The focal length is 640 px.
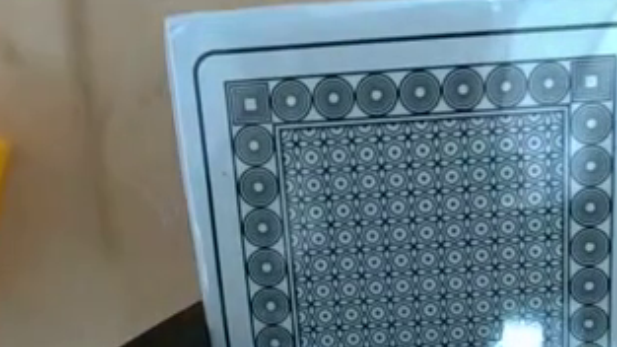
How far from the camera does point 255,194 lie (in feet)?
0.289

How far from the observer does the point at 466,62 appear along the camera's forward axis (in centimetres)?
8.2

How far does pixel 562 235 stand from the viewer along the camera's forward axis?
0.084 m

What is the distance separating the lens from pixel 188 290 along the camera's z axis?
133 mm

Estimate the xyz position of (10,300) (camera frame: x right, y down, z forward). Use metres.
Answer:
(-0.061, 0.026, 0.135)

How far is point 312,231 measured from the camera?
8.8 centimetres

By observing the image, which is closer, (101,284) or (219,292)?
(219,292)

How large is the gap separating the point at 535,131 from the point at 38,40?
95 mm

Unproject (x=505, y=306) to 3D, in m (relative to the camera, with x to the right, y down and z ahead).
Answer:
(0.028, 0.019, 0.087)

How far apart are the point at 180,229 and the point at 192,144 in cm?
4.7

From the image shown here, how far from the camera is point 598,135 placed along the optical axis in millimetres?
81

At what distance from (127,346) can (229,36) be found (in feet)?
0.139

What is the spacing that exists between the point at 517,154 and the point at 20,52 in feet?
0.316

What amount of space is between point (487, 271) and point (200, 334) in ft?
0.134

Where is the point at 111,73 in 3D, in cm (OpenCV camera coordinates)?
(-3.8, -1.9, 12.8)

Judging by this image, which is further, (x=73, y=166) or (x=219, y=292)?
(x=73, y=166)

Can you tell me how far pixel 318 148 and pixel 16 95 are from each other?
0.073 meters

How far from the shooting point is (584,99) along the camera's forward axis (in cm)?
8.1

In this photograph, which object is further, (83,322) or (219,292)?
(83,322)

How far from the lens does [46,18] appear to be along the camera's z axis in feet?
0.418

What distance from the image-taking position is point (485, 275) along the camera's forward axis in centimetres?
8.6
